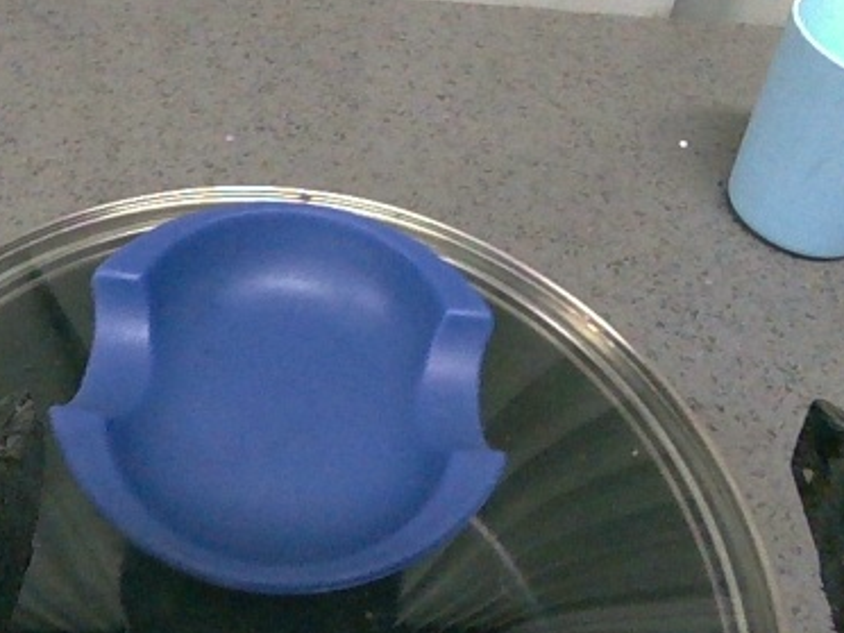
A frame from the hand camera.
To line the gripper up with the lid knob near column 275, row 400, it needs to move 1.8 centimeters left.
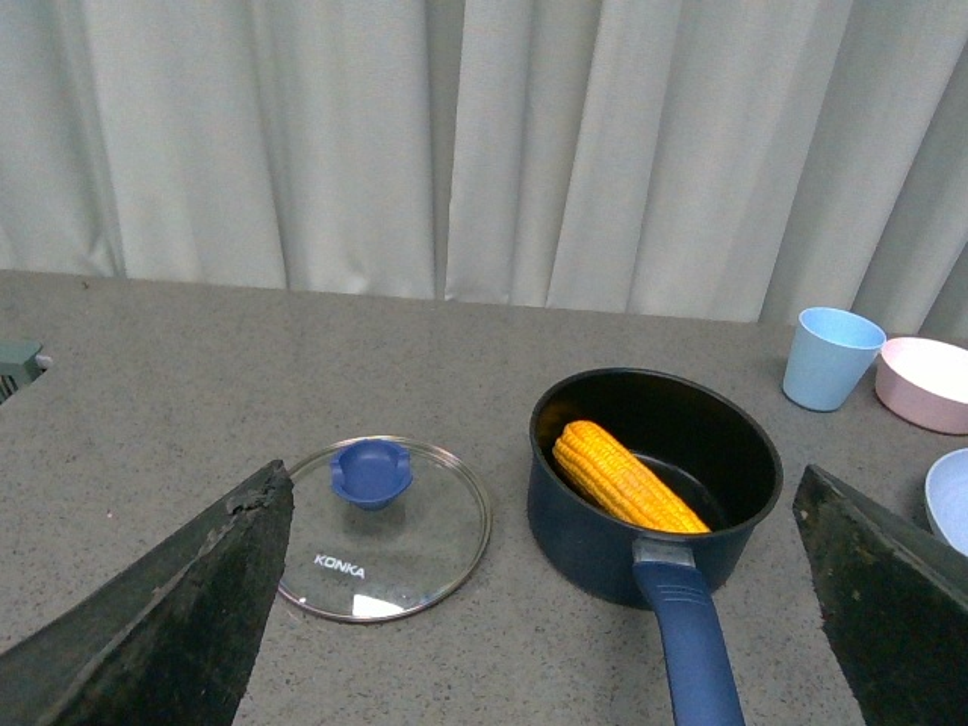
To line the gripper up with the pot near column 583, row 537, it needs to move 5.2 centimeters right.
